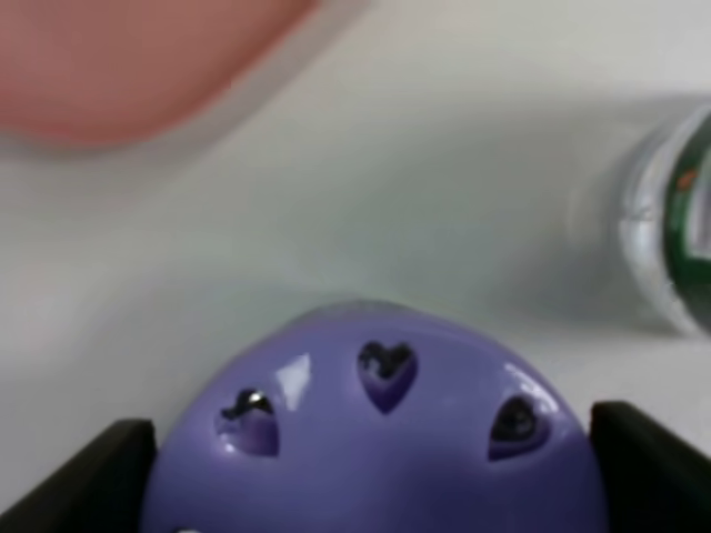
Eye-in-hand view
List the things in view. A purple domed object with cut-out holes, part of a green and silver cylindrical object, part of a pink rounded object, and dark gripper fingers are in view on a pale surface.
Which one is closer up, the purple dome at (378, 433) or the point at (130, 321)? the purple dome at (378, 433)
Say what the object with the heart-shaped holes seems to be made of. It seems to be made of a smooth, glossy material such as glazed ceramic or plastic.
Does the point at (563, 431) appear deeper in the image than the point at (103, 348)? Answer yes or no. no
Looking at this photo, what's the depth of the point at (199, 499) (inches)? 3.7 inches
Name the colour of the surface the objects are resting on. Off-white or pale grey
